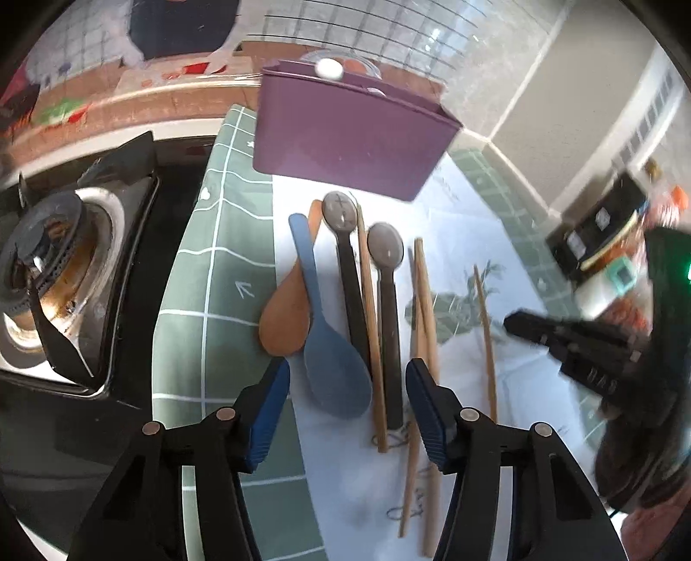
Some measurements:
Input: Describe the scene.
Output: A dark gripper reaches over a kitchen counter where spoons, spatula-like utensils and thin wooden sticks lie on a green and white covering. A purple bin stands behind them, with a gas burner on the left. Another dark gripper is visible on the right, near some blurry items.
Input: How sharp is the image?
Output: Somewhat soft, blurrier toward the edges
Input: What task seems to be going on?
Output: Robot grippers appear to be handling or sorting utensils laid out on a kitchen counter.
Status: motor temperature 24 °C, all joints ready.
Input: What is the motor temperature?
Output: 24 °C
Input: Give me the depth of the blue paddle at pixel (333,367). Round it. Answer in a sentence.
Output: The camera sees the blue paddle at pixel (333,367) at a depth of 15 cm.
